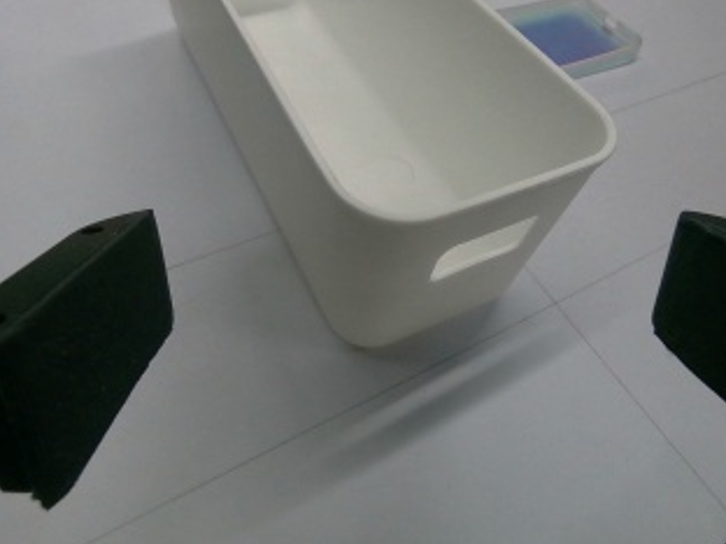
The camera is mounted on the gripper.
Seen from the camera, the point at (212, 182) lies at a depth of 258 millimeters.
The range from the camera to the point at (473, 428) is 197 millimeters.
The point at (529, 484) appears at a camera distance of 186 millimeters.
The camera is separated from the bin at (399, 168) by 270 millimeters.
